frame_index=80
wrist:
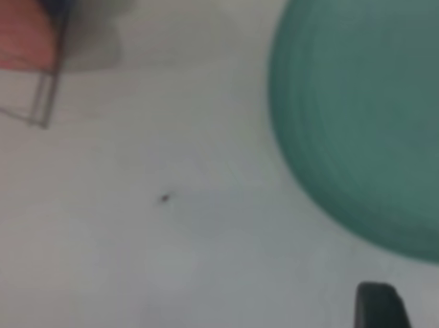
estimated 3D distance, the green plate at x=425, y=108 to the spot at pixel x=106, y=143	20 centimetres
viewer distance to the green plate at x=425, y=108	28 centimetres
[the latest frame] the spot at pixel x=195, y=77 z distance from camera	36 centimetres
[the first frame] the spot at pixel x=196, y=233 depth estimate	33 centimetres
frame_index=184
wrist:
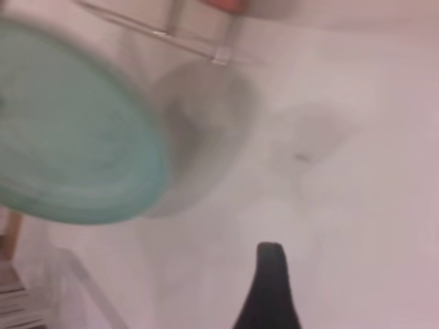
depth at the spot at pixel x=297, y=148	29 centimetres
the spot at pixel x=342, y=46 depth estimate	27 centimetres
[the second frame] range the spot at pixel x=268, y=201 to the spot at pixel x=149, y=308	18 centimetres
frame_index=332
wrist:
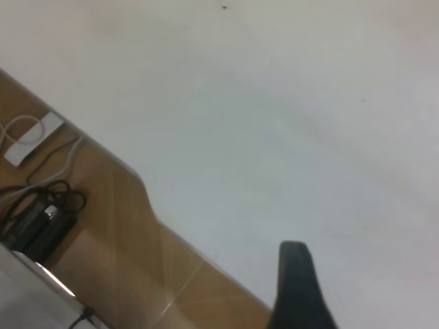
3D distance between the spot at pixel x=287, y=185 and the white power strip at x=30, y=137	122 centimetres
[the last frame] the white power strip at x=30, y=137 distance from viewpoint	143 centimetres
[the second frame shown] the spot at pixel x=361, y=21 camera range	26 centimetres
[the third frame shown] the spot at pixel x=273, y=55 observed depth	52 centimetres
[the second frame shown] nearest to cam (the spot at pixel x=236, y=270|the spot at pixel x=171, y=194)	The spot at pixel x=236, y=270
